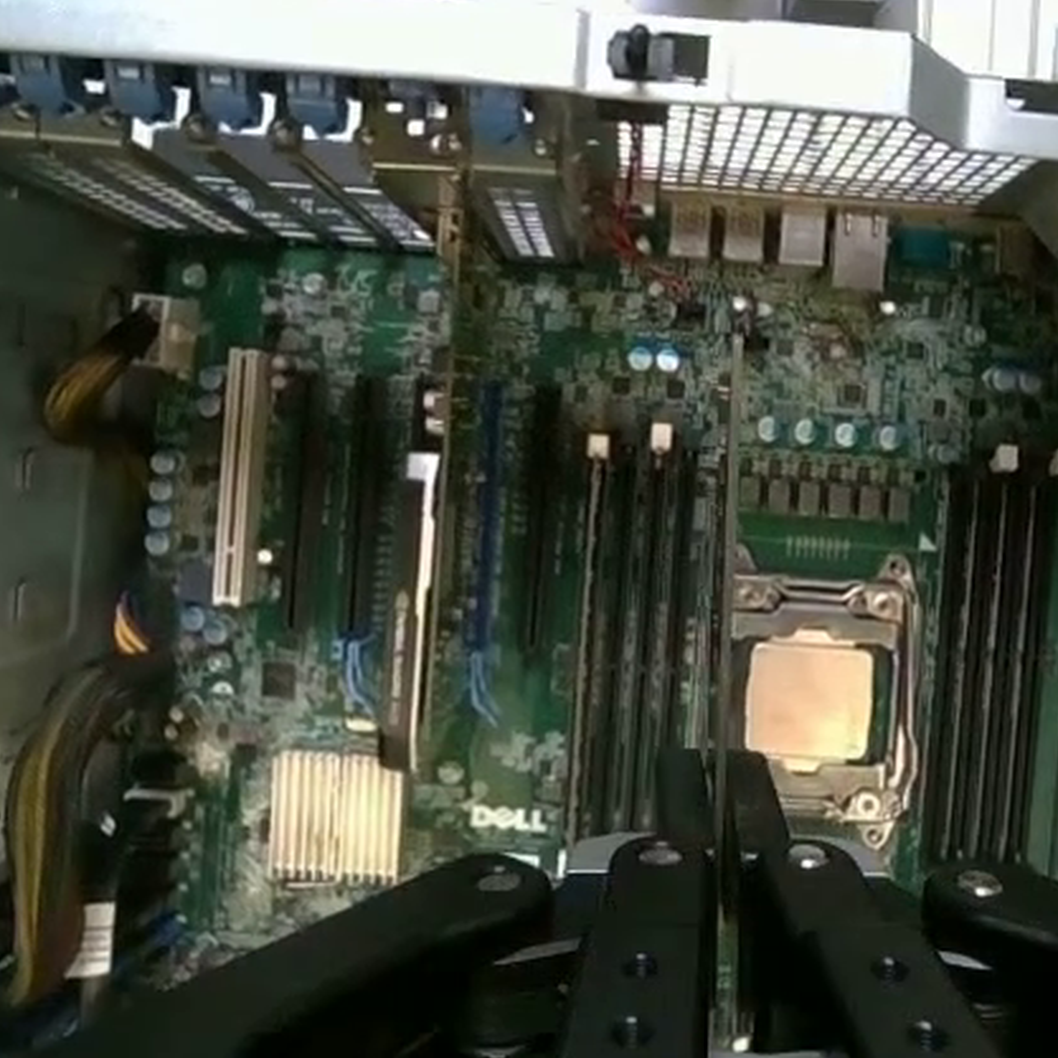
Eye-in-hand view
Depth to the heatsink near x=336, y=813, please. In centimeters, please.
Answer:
33.9 centimeters
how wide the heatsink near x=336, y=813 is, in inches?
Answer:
1.8 inches
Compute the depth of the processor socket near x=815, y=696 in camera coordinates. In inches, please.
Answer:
13.4 inches
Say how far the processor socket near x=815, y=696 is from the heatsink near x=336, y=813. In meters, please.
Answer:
0.168 meters
